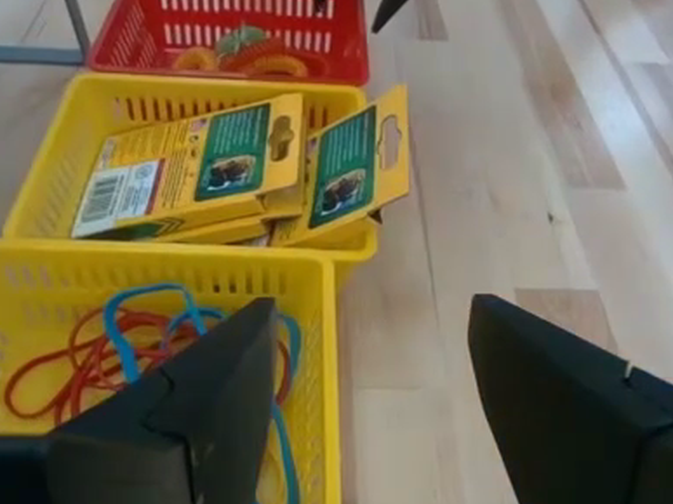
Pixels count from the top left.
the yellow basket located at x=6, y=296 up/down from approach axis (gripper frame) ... 5.5 centimetres down
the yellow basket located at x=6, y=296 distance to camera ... 23.6 centimetres
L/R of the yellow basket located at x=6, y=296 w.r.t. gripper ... left
